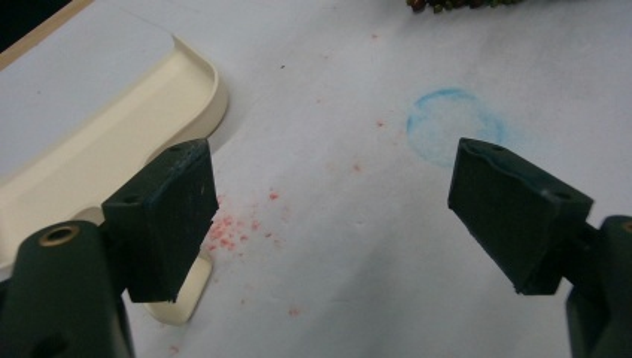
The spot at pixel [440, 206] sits 5.7 in from the camera.
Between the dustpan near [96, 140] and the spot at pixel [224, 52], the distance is 4.4 in.
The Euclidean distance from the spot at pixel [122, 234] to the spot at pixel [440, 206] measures 4.9 in.
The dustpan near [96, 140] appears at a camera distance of 8.9 in.
